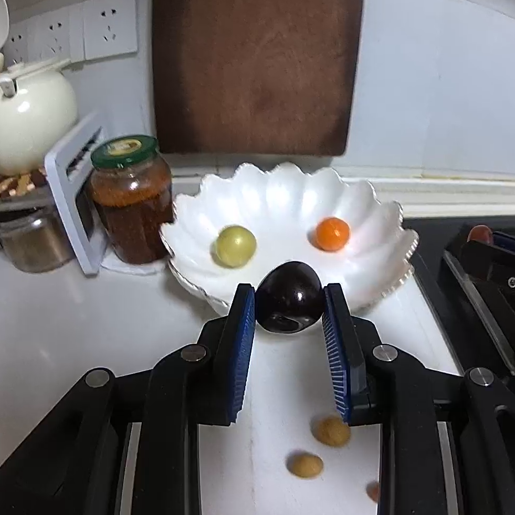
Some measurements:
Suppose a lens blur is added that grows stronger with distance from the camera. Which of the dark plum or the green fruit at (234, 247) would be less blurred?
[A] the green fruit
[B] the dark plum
[B] the dark plum

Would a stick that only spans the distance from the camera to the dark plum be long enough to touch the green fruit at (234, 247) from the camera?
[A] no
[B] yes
[A] no

